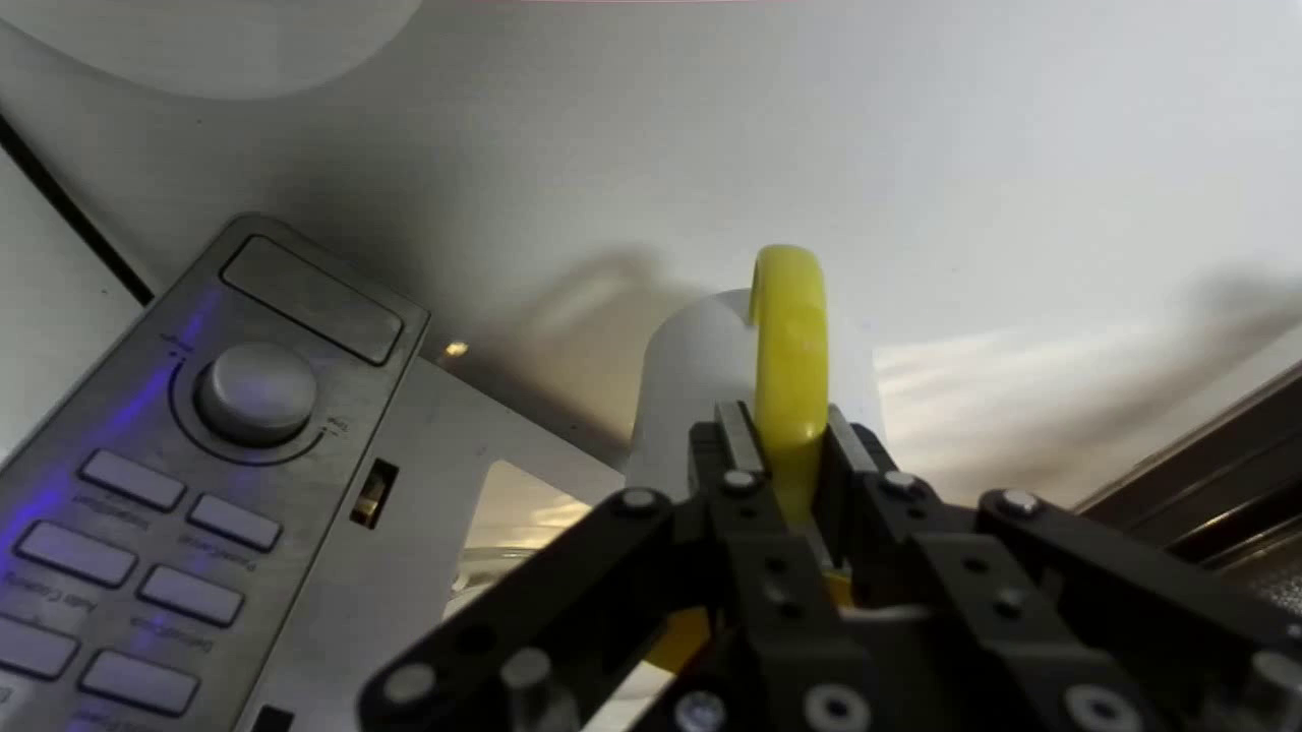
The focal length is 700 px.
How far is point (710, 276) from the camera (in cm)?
27.6
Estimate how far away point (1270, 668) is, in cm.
8.3
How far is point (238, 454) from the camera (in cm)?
20.5
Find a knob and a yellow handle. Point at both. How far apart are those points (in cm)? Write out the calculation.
Knob: at (255, 400), depth ≈ 20.6 cm
Yellow handle: at (788, 301), depth ≈ 16.2 cm
Gap across the image ≈ 15.1 cm
Depth gap = 20.6 - 16.2 = 4.4 cm
Total distance = √(gap across the image² + depth gap²) = √(15.1² + 4.4²) = 15.7 cm
